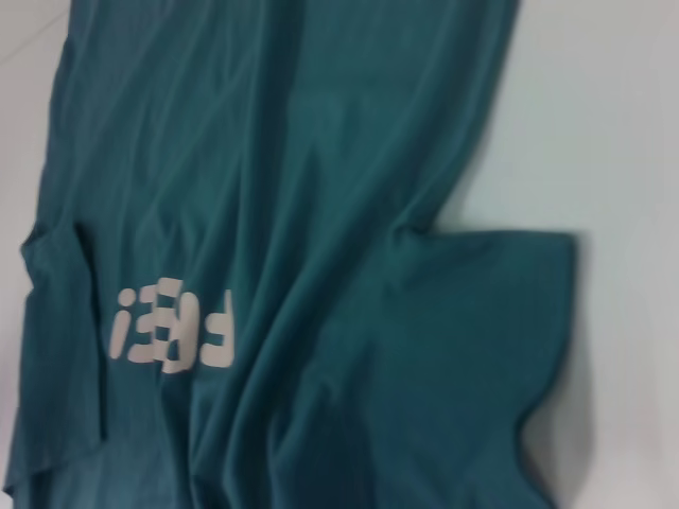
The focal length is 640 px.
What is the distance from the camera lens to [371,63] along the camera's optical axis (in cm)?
34.1

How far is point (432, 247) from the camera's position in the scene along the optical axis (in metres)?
0.297

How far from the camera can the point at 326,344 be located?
0.318 m

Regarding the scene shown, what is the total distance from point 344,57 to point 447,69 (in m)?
0.073

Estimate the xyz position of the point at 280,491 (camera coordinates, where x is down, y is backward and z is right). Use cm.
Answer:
(11.7, -32.3, -3.2)

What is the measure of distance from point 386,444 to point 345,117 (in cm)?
17.0

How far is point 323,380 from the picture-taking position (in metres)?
0.316

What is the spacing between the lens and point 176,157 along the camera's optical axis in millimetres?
458

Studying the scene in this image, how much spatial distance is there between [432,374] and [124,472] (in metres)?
0.260

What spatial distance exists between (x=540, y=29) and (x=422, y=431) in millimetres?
183

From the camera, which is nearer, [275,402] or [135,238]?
[275,402]

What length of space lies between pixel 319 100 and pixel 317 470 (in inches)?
7.78

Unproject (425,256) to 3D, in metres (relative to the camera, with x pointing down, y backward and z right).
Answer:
(-0.001, -0.299, 0.038)

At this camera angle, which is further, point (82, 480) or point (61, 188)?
point (61, 188)

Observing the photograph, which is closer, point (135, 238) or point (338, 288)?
point (338, 288)

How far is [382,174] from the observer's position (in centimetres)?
31.6

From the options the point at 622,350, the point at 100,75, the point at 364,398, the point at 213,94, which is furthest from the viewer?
the point at 100,75

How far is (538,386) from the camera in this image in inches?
10.09

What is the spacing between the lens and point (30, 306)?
556 millimetres

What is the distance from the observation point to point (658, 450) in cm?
22.6

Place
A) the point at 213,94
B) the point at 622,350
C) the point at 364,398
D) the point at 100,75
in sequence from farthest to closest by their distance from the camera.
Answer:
the point at 100,75, the point at 213,94, the point at 364,398, the point at 622,350

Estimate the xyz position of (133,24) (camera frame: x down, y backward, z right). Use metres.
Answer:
(-0.193, -0.539, -0.176)

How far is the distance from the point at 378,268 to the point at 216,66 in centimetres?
21.5
